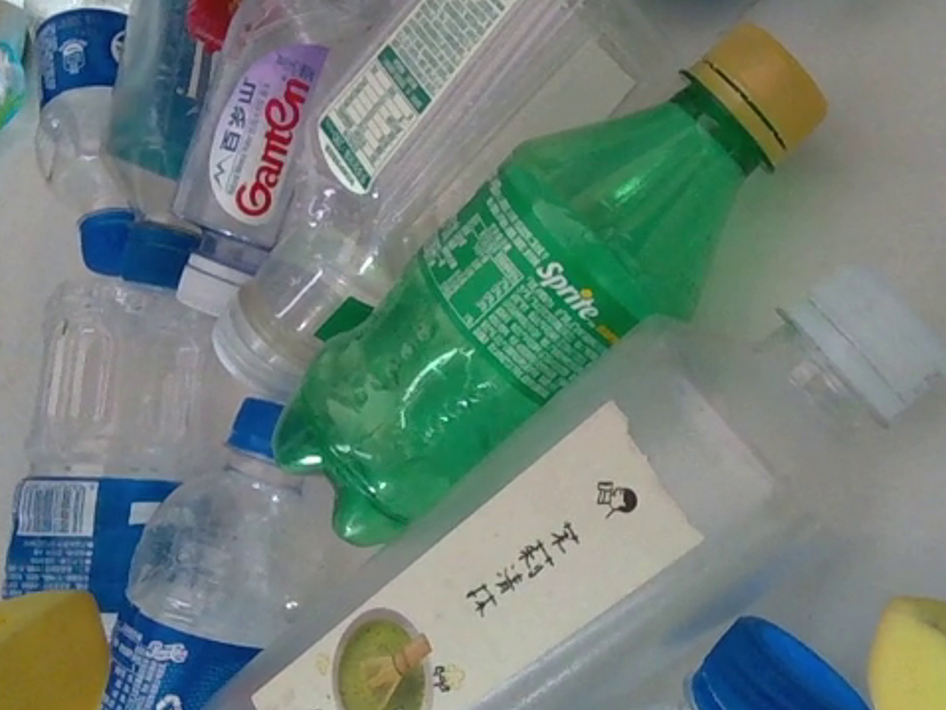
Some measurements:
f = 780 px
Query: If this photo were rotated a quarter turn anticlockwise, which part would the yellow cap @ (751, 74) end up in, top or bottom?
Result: Top.
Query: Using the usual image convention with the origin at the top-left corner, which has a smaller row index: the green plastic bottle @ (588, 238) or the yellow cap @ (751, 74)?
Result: The yellow cap.
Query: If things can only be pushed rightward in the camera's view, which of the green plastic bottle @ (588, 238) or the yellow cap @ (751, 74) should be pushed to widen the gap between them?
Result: The yellow cap.
